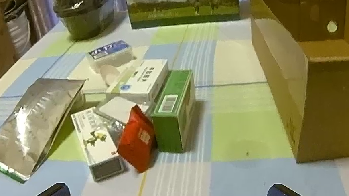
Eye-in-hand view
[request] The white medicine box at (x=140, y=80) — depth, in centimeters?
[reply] Approximately 47.5 cm.
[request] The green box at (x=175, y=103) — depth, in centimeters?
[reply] Approximately 35.9 cm.
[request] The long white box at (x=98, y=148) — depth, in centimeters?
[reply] Approximately 35.7 cm.
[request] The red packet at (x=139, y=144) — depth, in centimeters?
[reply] Approximately 34.7 cm.
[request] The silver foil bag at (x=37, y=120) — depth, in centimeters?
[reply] Approximately 39.9 cm.
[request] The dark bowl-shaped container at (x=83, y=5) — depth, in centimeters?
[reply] Approximately 68.1 cm.
